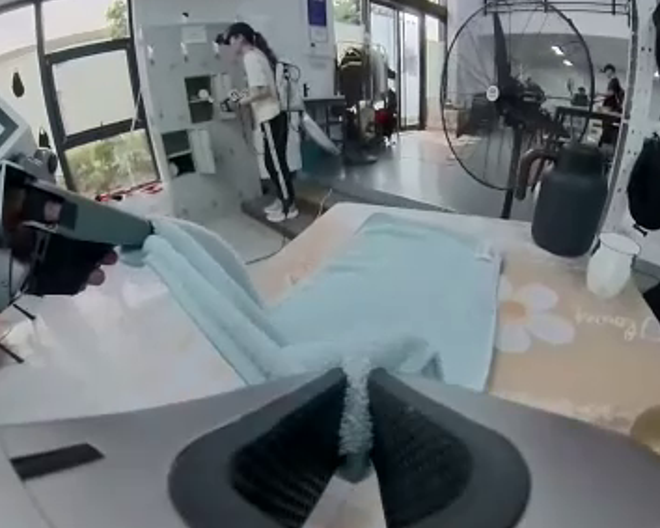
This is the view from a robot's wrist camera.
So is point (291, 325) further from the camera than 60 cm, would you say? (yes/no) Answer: No
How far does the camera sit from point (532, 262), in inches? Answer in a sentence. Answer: Relative to the camera, point (532, 262) sits at a depth of 18.5 in.
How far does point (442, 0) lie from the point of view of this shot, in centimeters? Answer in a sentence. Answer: Point (442, 0) appears at a camera distance of 420.6 cm.
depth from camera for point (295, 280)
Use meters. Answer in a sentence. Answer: From the lens, point (295, 280) is about 0.497 m away.
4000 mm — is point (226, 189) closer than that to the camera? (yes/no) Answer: Yes
